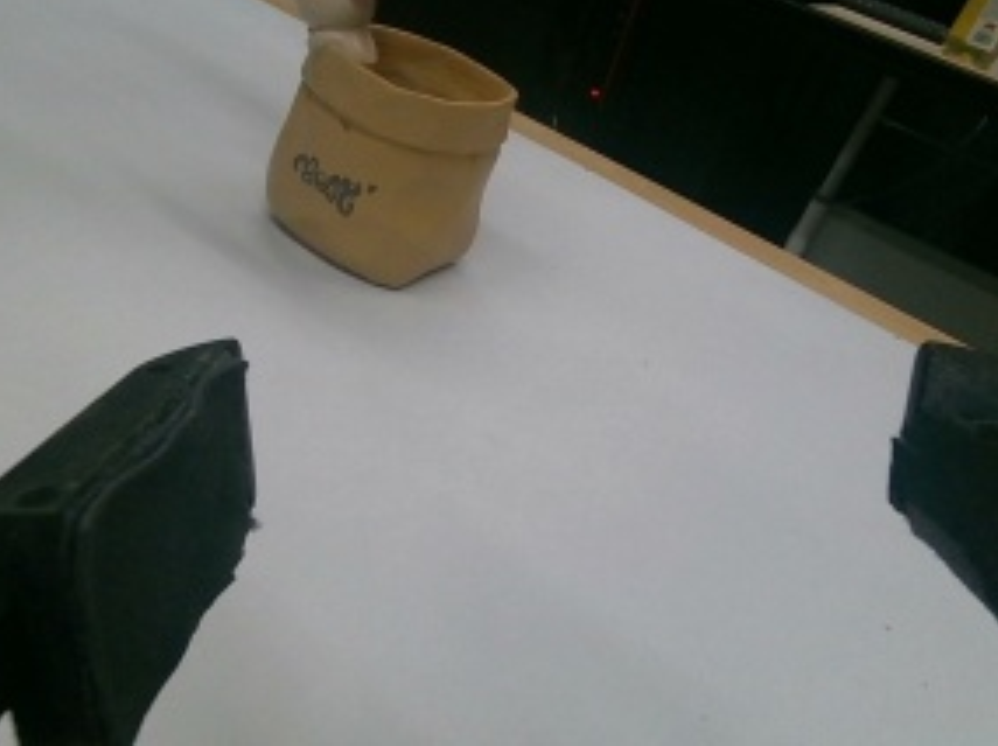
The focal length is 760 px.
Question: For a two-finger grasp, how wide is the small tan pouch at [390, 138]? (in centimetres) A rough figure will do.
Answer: Maybe 8 cm.

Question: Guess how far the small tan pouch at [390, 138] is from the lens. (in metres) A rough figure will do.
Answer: The depth is 0.26 m.

